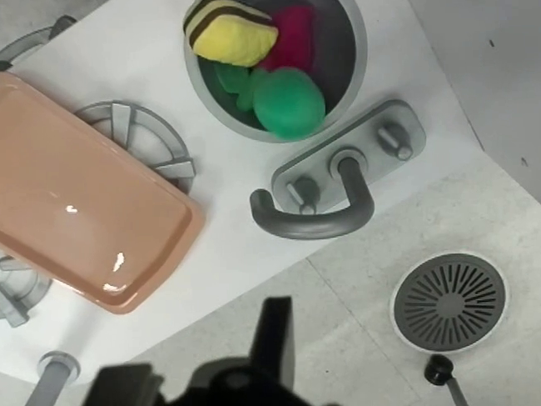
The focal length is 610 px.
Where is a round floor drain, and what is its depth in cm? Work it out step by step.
Location: (449, 298)
Edge pixels: (397, 329), (501, 276)
Size in pixels = sqrt((501 - 397)**2 + (329 - 276)**2) = 117 px
Physical size ~ 22.7 cm
Depth = focal length * physical size / size in pixels = 610 * 22.7 / 117 = 118.4 cm
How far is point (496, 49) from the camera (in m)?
0.350
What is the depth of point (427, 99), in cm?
58.3
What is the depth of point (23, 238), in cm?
58.7
